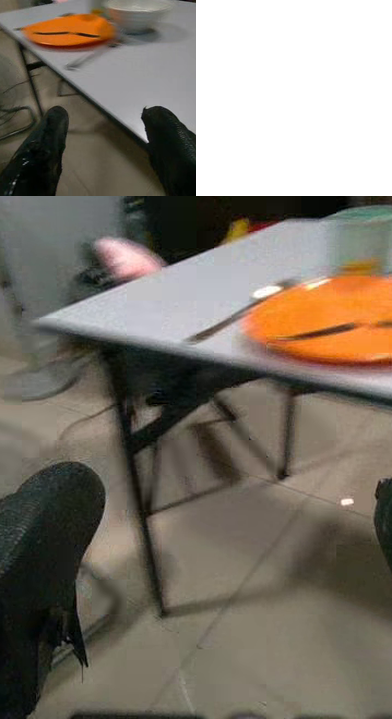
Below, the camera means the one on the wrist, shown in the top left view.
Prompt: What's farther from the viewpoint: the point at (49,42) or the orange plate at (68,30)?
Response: orange plate at (68,30)

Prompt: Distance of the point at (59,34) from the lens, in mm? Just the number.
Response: 420

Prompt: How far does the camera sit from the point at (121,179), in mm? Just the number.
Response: 828

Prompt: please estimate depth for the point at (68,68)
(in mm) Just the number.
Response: 307

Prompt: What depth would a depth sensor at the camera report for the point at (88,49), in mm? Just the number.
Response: 363

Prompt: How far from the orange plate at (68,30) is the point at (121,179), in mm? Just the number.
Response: 724

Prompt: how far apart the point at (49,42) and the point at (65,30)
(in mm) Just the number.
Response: 92

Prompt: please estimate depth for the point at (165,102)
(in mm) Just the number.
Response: 241

